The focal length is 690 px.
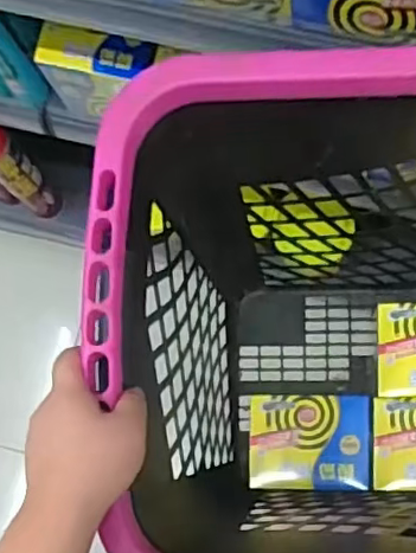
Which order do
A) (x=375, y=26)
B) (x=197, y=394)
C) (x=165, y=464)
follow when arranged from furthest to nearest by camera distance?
(x=197, y=394)
(x=375, y=26)
(x=165, y=464)

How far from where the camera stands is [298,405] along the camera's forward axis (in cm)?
74.6

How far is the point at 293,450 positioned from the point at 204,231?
25.1 centimetres

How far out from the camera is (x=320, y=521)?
1.989 ft

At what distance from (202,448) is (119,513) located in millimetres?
260

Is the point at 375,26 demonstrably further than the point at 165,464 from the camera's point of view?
Yes

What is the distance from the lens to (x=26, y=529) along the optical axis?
1.245 ft

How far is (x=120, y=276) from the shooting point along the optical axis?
502mm

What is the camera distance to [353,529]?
56.4 centimetres

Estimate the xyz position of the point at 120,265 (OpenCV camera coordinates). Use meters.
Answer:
(-0.060, -0.004, 0.502)

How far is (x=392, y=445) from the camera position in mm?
725

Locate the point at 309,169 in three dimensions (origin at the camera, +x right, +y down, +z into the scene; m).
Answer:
(0.090, -0.088, 0.633)

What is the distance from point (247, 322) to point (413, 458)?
287mm

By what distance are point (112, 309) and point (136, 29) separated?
16.07 inches

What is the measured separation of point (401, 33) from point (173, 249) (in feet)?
0.880

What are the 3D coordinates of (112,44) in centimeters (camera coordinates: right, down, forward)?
(-10.4, -24.9, 86.4)

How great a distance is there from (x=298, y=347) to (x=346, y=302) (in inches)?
3.38

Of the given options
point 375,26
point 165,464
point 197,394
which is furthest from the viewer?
point 197,394

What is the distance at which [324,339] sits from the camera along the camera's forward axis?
2.944 feet

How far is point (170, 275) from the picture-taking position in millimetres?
631

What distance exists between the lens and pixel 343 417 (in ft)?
2.410

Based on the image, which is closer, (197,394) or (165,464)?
(165,464)
